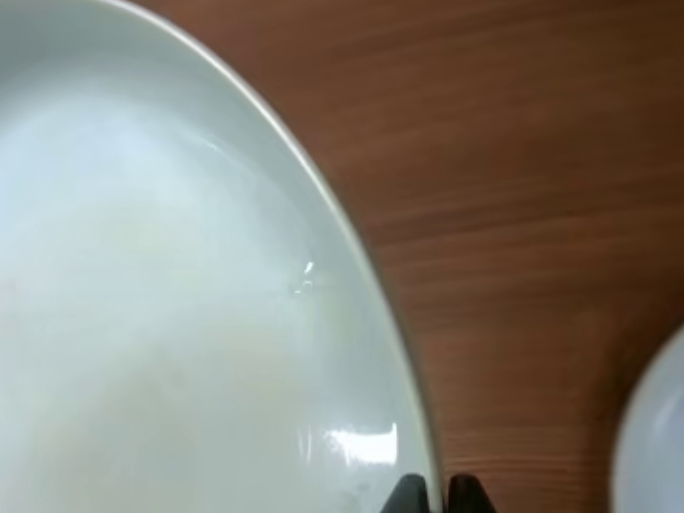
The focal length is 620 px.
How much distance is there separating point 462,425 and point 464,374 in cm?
2.4

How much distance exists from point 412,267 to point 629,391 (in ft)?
0.397

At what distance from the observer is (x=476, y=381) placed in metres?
0.282

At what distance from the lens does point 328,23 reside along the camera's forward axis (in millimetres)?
404

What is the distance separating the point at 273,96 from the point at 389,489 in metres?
0.339

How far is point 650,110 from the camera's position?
11.44 inches

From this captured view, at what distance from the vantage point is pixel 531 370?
0.273m

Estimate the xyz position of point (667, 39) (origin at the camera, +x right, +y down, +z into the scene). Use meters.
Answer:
(0.167, -0.112, 0.299)

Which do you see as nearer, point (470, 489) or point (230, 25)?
point (470, 489)

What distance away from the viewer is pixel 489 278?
11.69 inches

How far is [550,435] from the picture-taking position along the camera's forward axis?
0.259 m

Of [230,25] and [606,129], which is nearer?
[606,129]

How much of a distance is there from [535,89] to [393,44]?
9.6cm

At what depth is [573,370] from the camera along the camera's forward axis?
264 millimetres

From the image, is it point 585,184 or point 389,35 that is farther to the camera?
point 389,35

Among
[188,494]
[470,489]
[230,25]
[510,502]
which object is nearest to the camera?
[470,489]

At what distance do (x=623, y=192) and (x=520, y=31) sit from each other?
0.383 feet

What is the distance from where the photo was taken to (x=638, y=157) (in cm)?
28.4

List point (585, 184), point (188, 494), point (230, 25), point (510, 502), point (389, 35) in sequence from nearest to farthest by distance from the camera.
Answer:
point (188, 494) < point (510, 502) < point (585, 184) < point (389, 35) < point (230, 25)

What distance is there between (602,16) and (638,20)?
0.020 meters

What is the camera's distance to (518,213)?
0.302 metres

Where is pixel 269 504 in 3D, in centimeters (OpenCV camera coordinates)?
(-1.2, 4.1, 10.5)

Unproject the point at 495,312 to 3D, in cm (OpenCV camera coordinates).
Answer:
(7.3, 2.7, 28.9)
